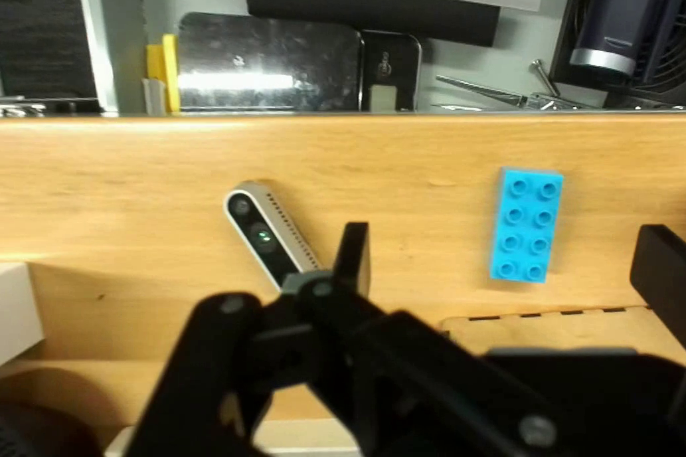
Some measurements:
How wide do my fingers need to spread to hold the block at x=529, y=186 in cm? -> 3.6
The length of the block at x=529, y=186 is what in cm? -> 7.1
Report the depth value at the block at x=529, y=186. Use cm. -> 29.4
